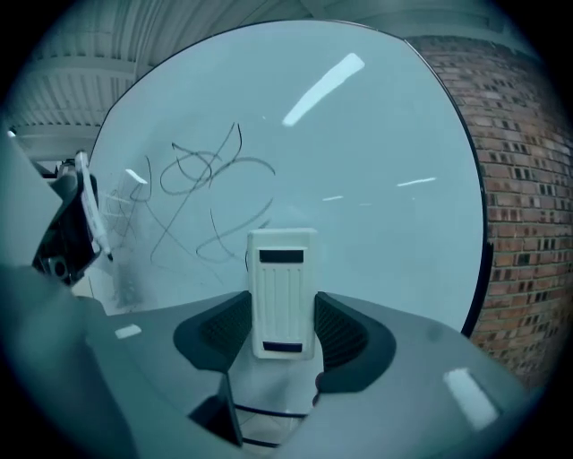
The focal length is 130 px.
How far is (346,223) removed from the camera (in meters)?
0.125

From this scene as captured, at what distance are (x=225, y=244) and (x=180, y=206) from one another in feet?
0.252

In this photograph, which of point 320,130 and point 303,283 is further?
point 320,130

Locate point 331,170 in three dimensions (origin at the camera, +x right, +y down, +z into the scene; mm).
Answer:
(45, -57, 125)

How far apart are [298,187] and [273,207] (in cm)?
3.1

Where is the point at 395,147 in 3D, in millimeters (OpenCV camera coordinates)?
(126, -94, 119)

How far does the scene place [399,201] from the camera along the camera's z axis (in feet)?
0.393

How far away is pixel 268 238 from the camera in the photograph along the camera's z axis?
3.97 inches

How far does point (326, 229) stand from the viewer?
4.96 inches

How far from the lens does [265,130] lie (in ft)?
0.421

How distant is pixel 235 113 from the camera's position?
0.425 feet

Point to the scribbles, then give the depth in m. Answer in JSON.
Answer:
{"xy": [206, 188], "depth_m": 0.134}

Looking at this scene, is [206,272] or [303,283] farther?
[206,272]

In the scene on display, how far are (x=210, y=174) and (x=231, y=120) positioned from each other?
0.234 ft

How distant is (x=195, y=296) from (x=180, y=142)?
0.199 m

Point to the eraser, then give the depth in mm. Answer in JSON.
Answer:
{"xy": [282, 291], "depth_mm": 93}

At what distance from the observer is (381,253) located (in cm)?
12.2

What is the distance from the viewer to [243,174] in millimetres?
131
